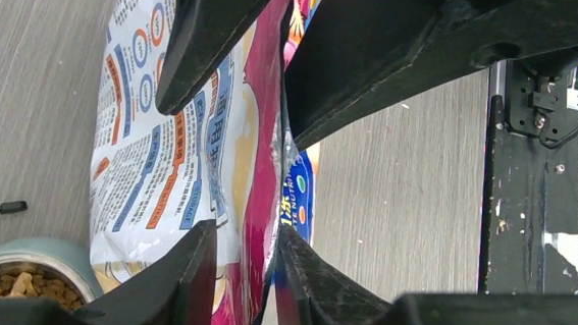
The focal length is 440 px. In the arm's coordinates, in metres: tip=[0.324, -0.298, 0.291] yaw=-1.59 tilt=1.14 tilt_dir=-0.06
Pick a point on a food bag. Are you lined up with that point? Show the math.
Food bag: pixel (186, 168)
Spot straight below the gripper: (241, 229)
Gap right in the image ≈ -0.022 m
Gap up in the image ≈ 0.042 m
Image right, in the arm's axes = (cos(yaw), sin(yaw)) = (cos(-1.59), sin(-1.59)) = (-0.019, -1.000)
Image up, in the arm's axes = (-sin(yaw), cos(yaw)) = (1.000, -0.019)
Move = gap right × image right + gap up × image up = -0.022 × (-0.019, -1.000) + 0.042 × (1.000, -0.019) = (0.042, 0.021) m
Goal = tip + move = (0.324, -0.298) + (0.042, 0.021) = (0.366, -0.277) m
Distance to move = √(0.042² + 0.021²) = 0.047 m
Lined up (within 0.02 m)? 0.047 ≥ 0.02, so no
